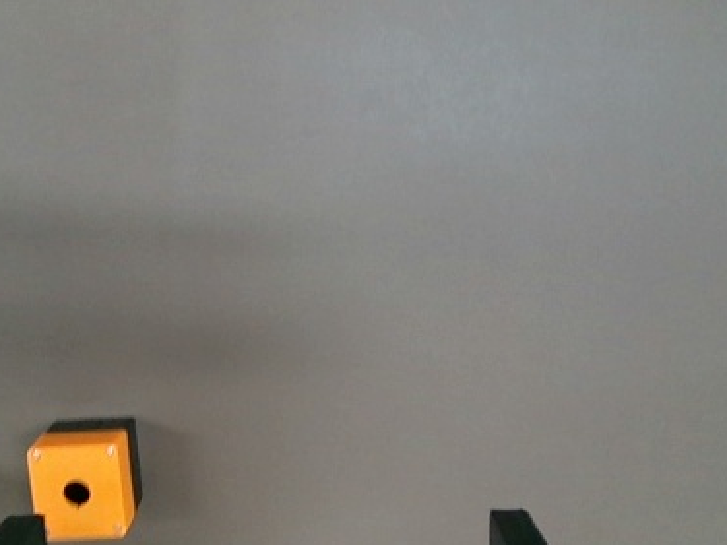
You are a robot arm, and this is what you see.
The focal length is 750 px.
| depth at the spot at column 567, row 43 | 24 inches. |
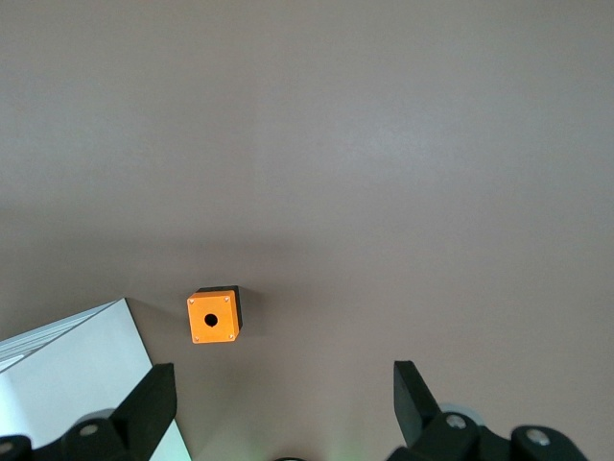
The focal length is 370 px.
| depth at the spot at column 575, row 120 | 23 inches. |
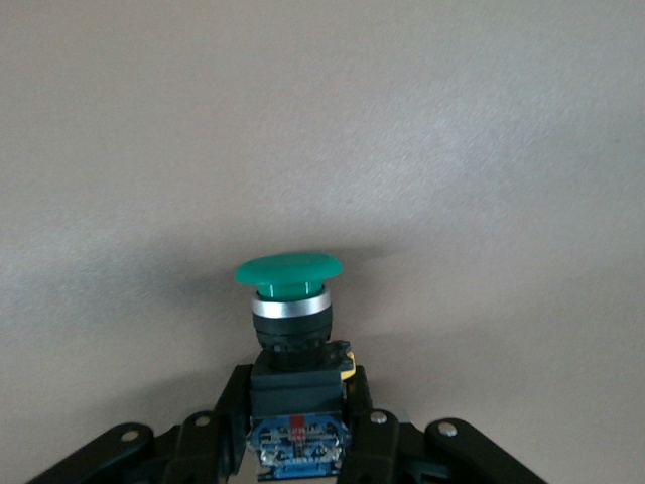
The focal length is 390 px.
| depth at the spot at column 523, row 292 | 6 inches. |
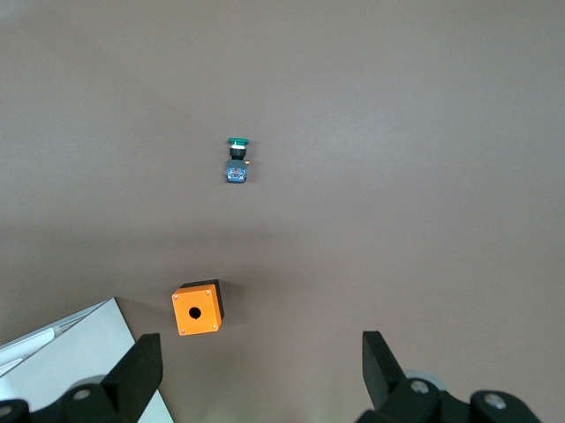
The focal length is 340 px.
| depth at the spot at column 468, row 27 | 23 inches. |
